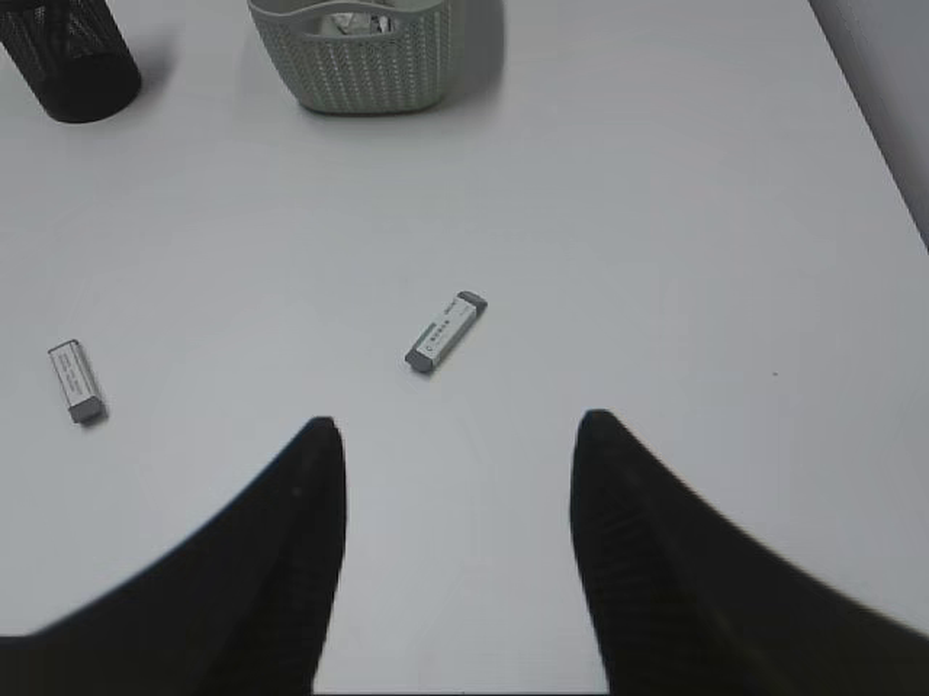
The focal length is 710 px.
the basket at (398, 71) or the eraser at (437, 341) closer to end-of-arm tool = eraser
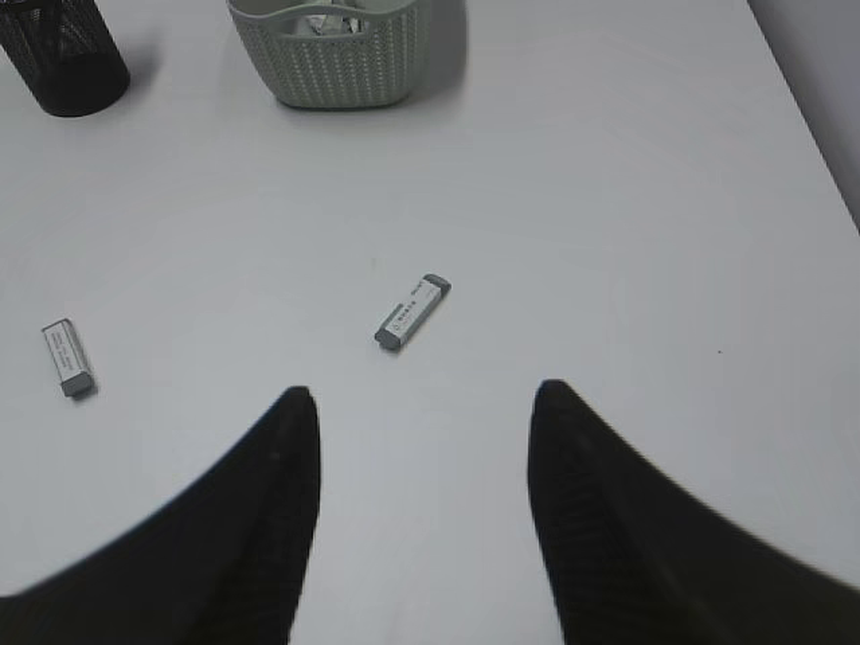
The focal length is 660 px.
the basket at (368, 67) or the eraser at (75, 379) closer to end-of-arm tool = eraser
